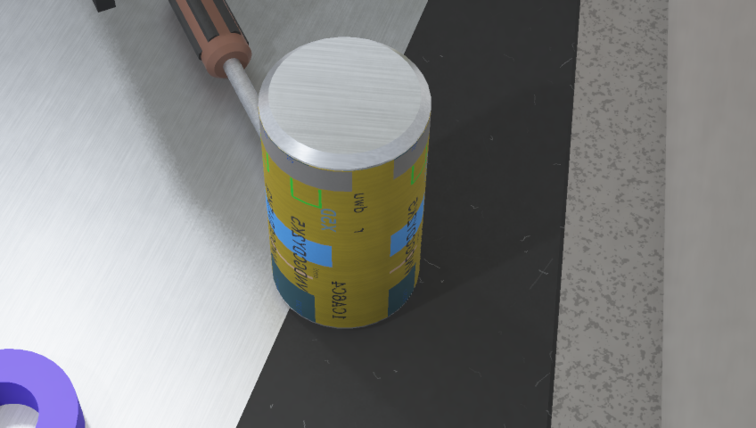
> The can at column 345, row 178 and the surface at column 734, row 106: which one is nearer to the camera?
the can at column 345, row 178
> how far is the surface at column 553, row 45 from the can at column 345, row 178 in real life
23.1 centimeters
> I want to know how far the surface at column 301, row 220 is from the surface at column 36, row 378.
13.0 centimeters
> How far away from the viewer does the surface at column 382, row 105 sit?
51.4 centimeters
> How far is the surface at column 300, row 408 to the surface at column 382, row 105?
14.2 centimeters
